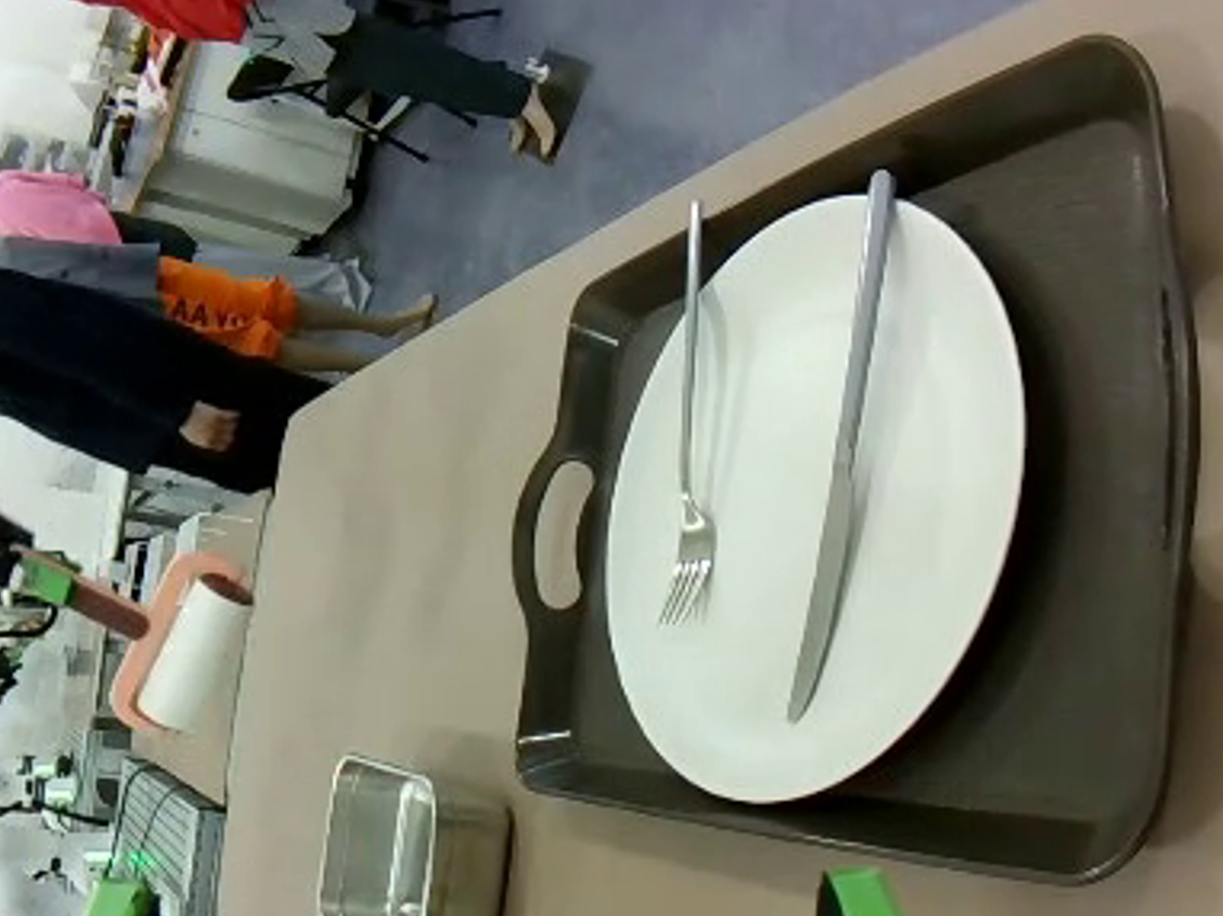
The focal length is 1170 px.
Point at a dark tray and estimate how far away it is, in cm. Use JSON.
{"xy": [1086, 449], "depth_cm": 36.1}
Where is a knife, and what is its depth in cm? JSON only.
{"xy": [846, 449], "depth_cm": 44.6}
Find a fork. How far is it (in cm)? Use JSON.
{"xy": [689, 555], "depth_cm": 54.2}
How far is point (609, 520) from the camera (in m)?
0.597
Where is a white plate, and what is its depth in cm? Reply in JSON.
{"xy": [926, 449], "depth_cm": 41.4}
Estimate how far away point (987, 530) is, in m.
0.377
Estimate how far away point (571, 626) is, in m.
0.639
